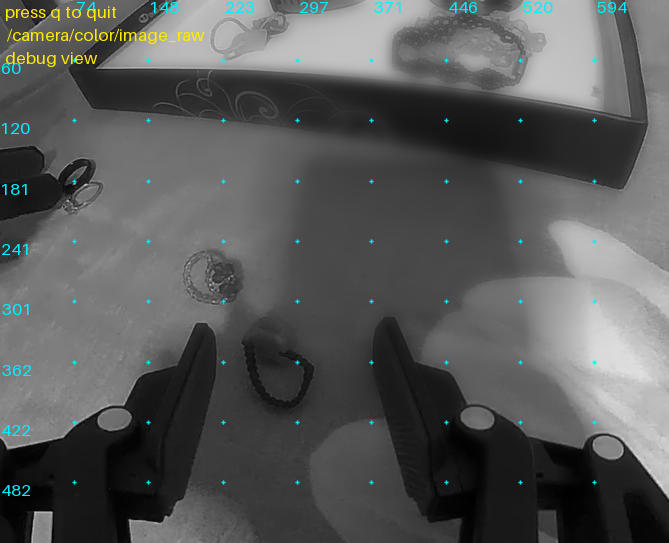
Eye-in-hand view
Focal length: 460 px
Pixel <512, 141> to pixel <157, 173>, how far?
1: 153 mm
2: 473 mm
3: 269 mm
1
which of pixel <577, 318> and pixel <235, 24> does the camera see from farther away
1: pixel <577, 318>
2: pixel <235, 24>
2
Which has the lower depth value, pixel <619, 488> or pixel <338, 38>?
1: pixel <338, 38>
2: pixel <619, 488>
2
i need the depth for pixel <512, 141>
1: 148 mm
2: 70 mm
1
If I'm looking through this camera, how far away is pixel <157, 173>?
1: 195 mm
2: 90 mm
1
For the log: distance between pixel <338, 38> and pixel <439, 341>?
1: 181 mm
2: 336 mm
1
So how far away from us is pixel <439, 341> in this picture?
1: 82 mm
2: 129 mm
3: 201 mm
2
